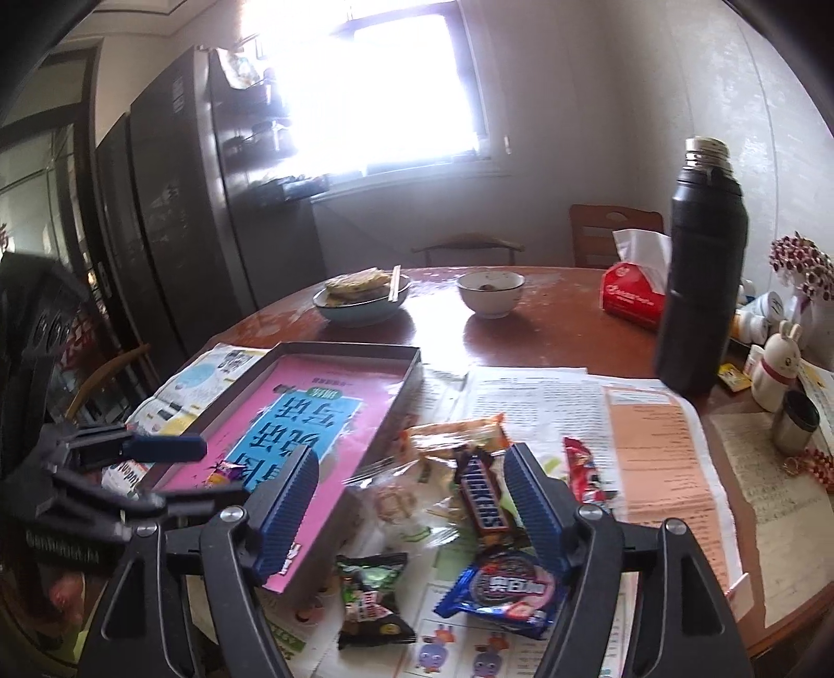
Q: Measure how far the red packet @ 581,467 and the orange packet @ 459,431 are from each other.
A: I get 11 centimeters.
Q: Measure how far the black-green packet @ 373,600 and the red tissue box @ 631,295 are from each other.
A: I get 52 centimeters.
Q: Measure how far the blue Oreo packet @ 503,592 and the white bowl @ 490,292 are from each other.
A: I get 40 centimeters.
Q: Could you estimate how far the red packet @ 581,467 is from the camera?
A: It's about 21 centimeters away.
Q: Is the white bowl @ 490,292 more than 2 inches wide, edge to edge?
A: Yes.
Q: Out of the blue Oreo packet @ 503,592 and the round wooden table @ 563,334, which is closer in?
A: The blue Oreo packet, I think.
